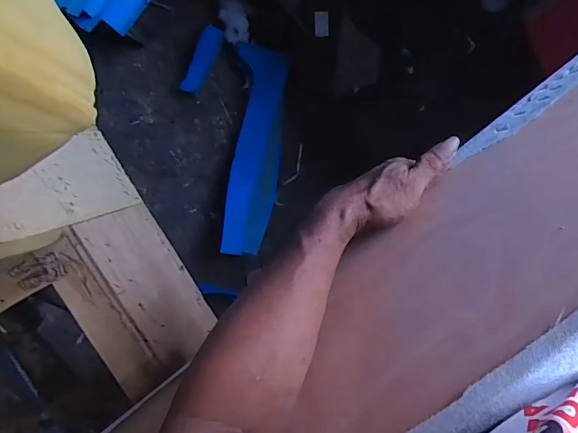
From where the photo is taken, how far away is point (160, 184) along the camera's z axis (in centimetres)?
119.5

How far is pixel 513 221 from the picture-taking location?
1.043 ft

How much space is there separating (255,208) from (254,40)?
1.451ft

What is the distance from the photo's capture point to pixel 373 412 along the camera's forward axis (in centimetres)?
30.9

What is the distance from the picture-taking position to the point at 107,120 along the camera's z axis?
1137 mm

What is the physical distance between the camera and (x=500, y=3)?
98.4 cm

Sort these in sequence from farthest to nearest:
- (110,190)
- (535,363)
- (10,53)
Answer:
1. (110,190)
2. (535,363)
3. (10,53)

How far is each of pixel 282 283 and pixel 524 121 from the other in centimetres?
26.7

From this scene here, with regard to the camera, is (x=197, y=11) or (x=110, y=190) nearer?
(x=110, y=190)

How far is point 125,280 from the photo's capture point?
1.767 feet

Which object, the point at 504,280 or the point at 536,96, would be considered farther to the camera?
the point at 536,96

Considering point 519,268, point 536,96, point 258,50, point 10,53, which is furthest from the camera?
point 258,50

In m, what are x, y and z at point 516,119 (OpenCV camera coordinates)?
(0.217, -0.092, 0.369)

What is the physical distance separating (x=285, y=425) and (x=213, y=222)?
896 millimetres

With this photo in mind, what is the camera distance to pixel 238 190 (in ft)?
3.64

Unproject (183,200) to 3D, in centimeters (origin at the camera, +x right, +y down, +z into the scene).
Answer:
(-28.5, -4.7, 118.2)

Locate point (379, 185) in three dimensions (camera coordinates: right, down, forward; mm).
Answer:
(83, -29, 370)

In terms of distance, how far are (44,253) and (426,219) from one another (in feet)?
1.40

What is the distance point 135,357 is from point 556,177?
0.49m

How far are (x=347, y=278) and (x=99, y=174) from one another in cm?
41.3

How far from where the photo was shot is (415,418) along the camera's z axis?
28.9 centimetres

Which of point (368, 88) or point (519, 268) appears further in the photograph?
point (368, 88)

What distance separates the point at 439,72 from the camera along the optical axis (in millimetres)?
1098
